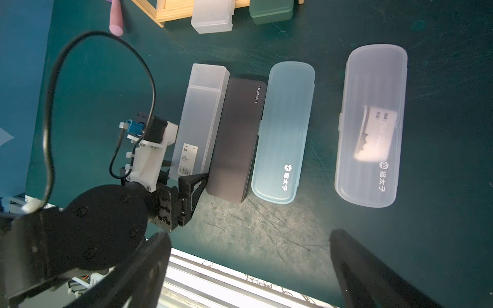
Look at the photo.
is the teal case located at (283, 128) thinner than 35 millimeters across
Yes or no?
No.
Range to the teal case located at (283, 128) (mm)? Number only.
284
